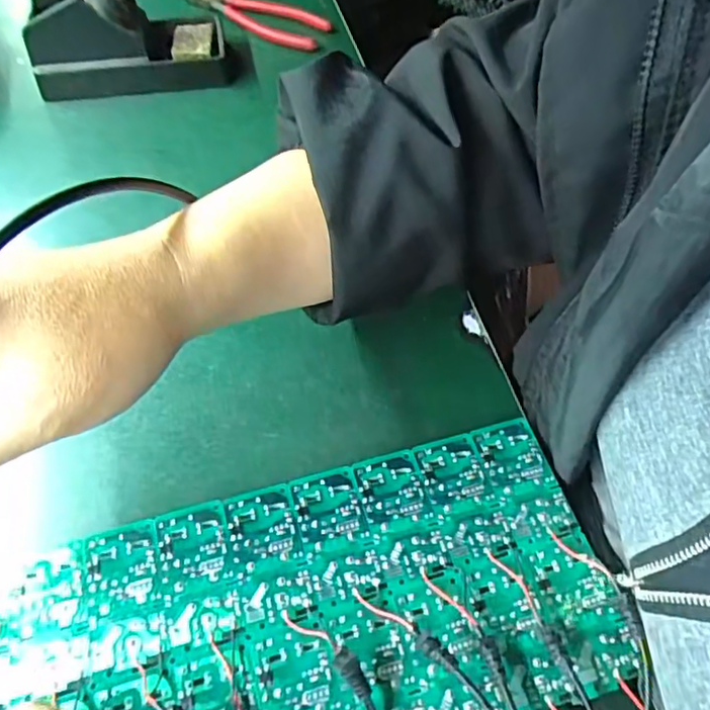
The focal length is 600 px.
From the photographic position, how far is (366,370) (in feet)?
1.198

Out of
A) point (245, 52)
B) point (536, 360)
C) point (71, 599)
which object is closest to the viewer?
point (71, 599)

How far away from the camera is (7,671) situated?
25.9 centimetres

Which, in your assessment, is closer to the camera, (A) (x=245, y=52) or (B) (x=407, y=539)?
(B) (x=407, y=539)

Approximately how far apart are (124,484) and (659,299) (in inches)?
10.66

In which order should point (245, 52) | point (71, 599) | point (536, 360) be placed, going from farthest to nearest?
point (245, 52)
point (536, 360)
point (71, 599)

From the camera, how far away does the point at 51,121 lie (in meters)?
0.486

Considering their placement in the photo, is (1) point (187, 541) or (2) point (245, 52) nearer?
(1) point (187, 541)

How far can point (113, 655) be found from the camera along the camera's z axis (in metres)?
0.264

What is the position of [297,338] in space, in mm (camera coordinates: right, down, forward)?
(-36, -10, 373)

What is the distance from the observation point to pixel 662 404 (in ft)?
0.745

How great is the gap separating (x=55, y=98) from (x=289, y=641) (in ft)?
1.525

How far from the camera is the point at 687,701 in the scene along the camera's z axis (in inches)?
8.55

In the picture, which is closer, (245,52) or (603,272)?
(603,272)

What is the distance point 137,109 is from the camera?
49.3cm

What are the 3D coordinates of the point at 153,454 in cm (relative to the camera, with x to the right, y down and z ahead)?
(-11.2, 5.5, 33.3)

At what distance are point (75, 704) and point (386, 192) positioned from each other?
0.253m

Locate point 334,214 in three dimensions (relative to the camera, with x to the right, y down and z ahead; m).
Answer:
(-0.009, -0.060, 0.257)

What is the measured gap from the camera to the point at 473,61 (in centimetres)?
28.0

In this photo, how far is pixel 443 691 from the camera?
261mm

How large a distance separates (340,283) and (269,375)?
0.108m

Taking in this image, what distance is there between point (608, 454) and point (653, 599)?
6.2 centimetres

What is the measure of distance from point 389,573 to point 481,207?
179mm
